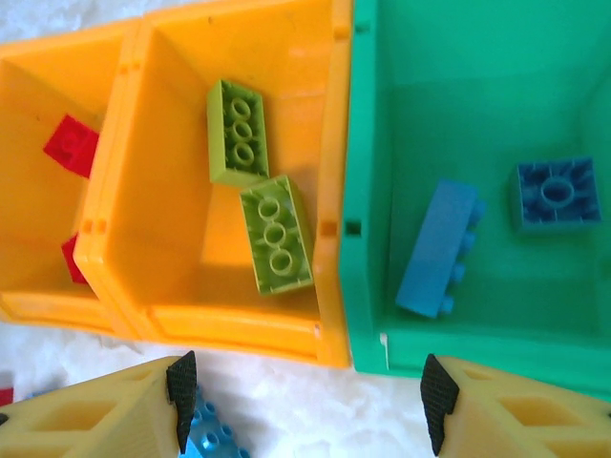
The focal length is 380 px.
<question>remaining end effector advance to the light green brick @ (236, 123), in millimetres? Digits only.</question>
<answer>170</answer>
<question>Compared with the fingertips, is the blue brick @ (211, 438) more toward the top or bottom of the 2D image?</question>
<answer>bottom</answer>
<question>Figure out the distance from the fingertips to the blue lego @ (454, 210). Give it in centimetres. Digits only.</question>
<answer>11.6</answer>
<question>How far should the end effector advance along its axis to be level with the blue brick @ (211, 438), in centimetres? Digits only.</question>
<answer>6.4</answer>
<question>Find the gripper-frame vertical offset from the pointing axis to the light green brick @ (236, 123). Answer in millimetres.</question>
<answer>32 up</answer>
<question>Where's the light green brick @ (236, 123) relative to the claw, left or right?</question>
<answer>left</answer>
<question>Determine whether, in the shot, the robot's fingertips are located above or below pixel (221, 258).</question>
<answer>below</answer>
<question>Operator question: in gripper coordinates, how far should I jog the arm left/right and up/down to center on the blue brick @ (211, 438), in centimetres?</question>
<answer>5.1 to the left and 11.4 down</answer>
